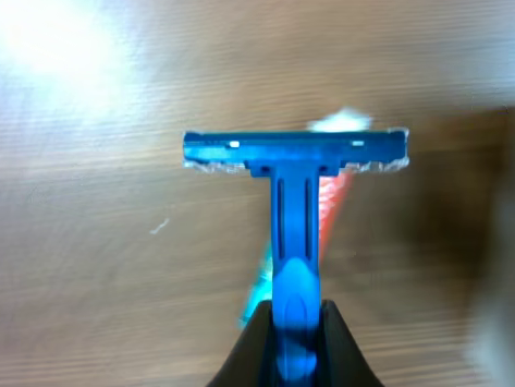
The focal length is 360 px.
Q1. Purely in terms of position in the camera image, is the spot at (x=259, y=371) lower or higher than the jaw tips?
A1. In the camera image, the spot at (x=259, y=371) appears lower than the jaw tips.

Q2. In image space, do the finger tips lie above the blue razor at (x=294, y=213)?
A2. No.

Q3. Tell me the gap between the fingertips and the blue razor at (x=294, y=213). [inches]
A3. Around 1.4 in, I'd say.

